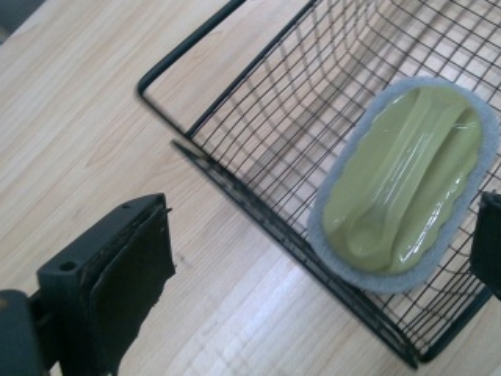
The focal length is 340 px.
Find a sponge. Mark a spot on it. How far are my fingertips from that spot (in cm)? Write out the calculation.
Where the fingertips would meet: at (312, 210), depth ~ 11.4 cm
Sponge: at (400, 187), depth ~ 16.8 cm
Forward = object depth - fingertip depth = 16.8 - 11.4 = 5.4 cm
Right of the fingertips ~ 4.8 cm
Down from the fingertips ~ -0.8 cm
Distance = sqrt(forward**2 + right**2 + down**2) = sqrt(5.4**2 + 4.8**2 + (-0.8)**2) = 7.3 cm
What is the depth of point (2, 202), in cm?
28.7
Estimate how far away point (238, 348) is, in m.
0.214
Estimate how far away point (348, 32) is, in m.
0.254
